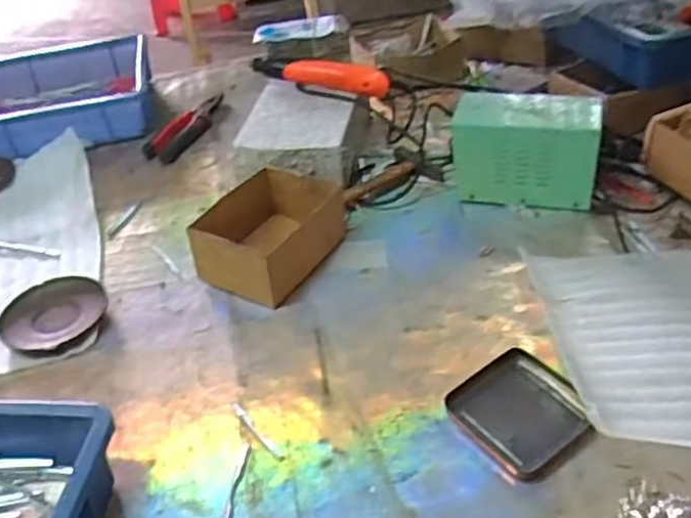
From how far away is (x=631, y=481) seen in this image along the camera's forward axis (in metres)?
0.554

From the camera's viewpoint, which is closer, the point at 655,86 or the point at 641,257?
the point at 641,257

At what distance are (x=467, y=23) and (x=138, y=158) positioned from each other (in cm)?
61.0

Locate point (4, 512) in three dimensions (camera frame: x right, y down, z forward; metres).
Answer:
(-0.278, 0.206, 0.555)

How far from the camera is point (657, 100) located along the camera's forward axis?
3.535ft

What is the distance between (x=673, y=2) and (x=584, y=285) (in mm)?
620

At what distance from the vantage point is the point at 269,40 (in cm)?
134.8

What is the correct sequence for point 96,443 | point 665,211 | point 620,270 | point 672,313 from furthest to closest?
point 665,211 > point 620,270 > point 672,313 > point 96,443

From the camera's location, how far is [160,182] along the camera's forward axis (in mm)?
1022

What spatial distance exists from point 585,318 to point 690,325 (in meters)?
0.094

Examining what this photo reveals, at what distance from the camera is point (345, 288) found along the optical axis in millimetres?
762

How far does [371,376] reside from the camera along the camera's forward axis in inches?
25.97

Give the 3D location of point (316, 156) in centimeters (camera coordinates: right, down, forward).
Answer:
(-3.7, -13.1, 88.5)

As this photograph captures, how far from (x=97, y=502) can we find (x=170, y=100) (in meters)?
0.878

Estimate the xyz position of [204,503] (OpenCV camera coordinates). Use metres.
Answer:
(-0.115, 0.198, 0.560)

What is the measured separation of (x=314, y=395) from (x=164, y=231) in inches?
14.04

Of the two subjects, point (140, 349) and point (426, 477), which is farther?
point (140, 349)

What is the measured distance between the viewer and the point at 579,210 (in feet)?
2.806

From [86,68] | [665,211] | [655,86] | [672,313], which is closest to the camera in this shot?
[672,313]

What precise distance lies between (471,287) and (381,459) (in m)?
0.236

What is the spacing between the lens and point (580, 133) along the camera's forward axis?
800 millimetres

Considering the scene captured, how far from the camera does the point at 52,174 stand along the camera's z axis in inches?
39.77
